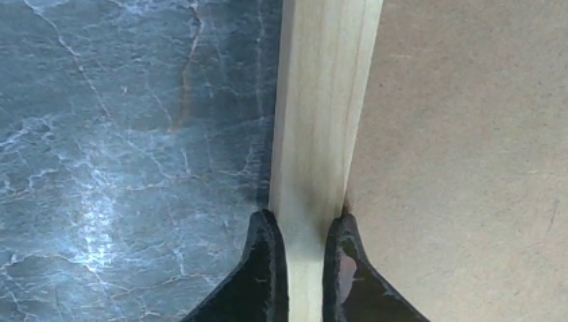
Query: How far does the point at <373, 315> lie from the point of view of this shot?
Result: 0.083 m.
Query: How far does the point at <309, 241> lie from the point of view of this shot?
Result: 0.121 m.
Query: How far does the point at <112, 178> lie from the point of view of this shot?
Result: 0.142 m.
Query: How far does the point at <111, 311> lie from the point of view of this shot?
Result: 0.181 m.
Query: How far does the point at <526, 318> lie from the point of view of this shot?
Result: 0.201 m.
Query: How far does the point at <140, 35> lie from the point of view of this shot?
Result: 0.116 m.
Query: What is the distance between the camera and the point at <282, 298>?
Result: 0.091 m.
